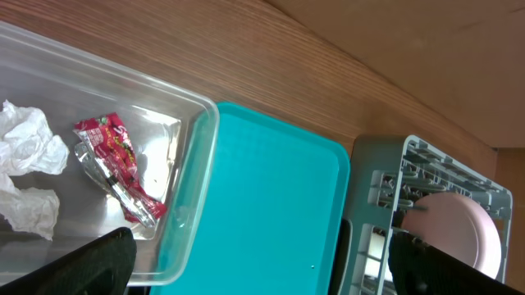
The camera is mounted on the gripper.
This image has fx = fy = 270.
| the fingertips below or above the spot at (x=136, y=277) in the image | Above. |
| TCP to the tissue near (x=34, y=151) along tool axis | 16.3 centimetres. |
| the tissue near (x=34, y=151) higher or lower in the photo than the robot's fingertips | Higher. |
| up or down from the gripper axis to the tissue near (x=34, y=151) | Down. |
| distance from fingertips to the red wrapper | 26.2 centimetres. |
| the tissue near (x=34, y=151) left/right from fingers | 22.8 centimetres to the left. |
